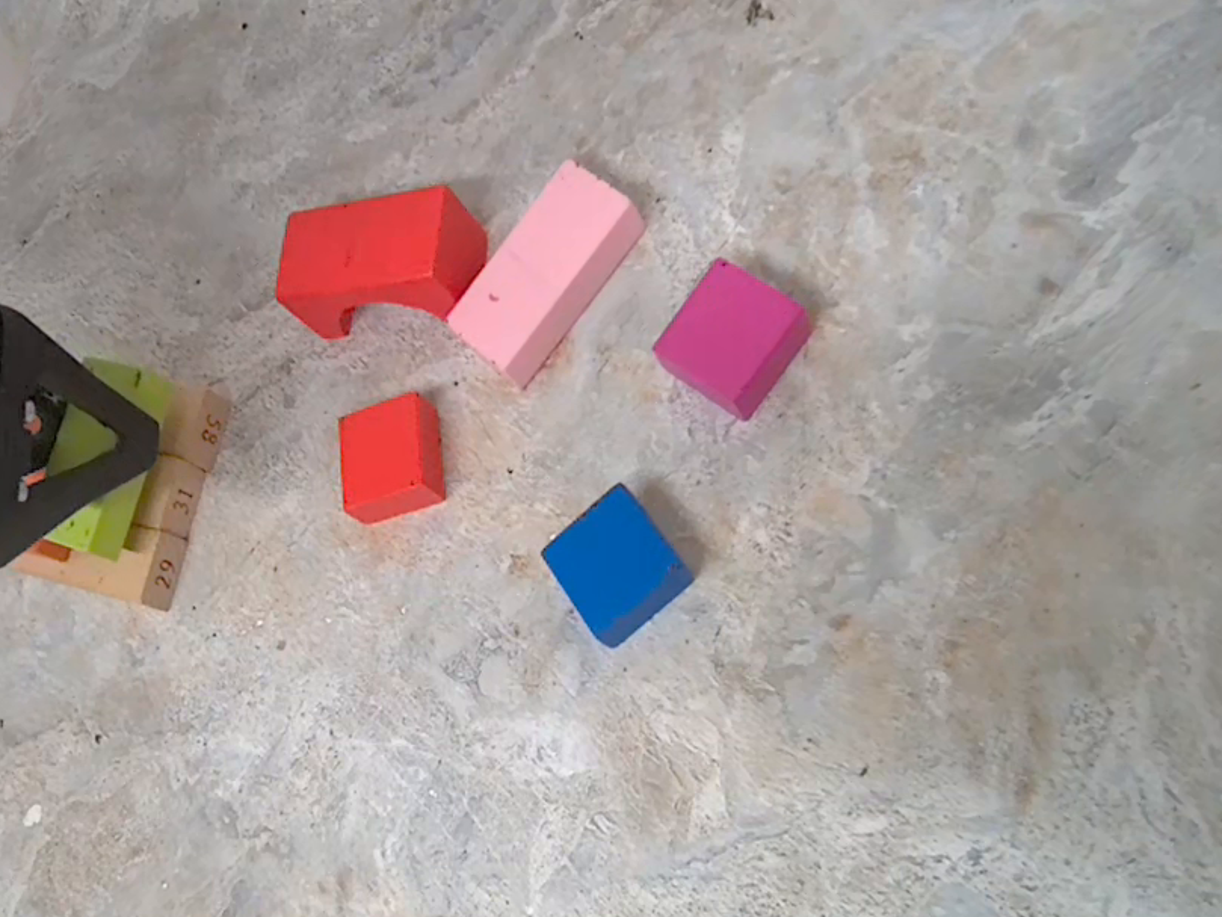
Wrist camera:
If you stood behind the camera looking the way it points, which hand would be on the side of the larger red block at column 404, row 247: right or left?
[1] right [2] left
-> 2
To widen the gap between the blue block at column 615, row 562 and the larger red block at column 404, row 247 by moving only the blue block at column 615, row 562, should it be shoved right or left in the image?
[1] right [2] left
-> 1
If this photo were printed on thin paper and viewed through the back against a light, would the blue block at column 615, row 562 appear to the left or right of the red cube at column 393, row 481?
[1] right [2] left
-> 2
